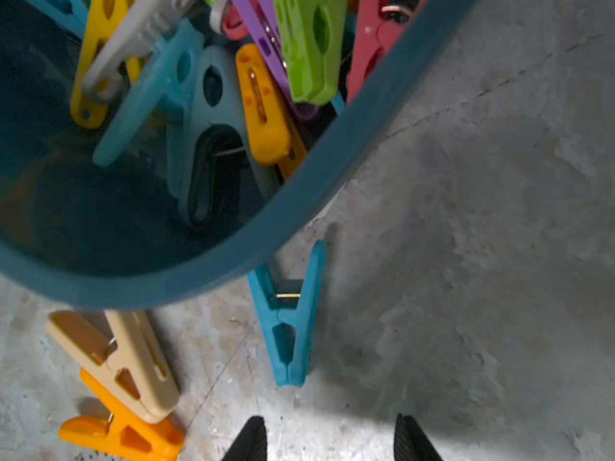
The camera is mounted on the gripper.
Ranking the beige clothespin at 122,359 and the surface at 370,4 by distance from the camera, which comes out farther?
The beige clothespin at 122,359

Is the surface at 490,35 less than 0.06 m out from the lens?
Nope

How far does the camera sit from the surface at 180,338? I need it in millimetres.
127 mm

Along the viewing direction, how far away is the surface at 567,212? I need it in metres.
0.103 m

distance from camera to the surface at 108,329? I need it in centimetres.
13.2 cm

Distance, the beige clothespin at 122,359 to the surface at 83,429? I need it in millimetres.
34 mm

